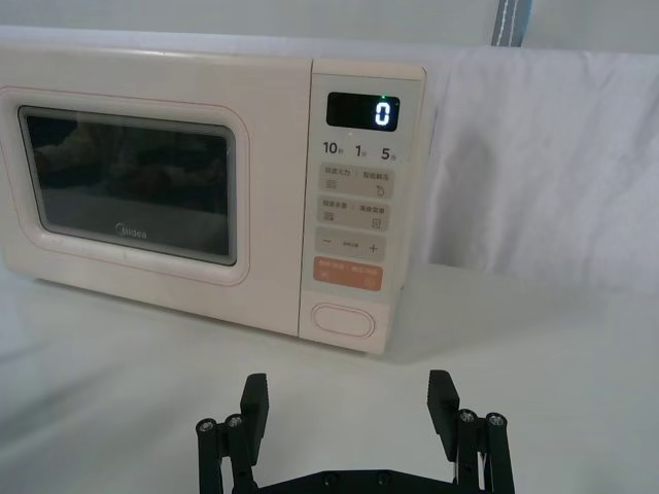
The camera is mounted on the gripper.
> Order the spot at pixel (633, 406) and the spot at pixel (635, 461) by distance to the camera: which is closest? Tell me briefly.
Looks like the spot at pixel (635, 461).
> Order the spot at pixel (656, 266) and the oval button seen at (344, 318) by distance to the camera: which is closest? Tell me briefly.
Looks like the oval button seen at (344, 318).
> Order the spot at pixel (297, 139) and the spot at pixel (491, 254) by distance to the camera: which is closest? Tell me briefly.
Looks like the spot at pixel (297, 139).
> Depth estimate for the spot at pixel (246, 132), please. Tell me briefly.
About 32.0 centimetres.
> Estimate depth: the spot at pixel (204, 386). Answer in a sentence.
It's roughly 33.1 centimetres from the lens.
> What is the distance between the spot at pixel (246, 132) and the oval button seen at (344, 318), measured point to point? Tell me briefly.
Roughly 17.6 centimetres.
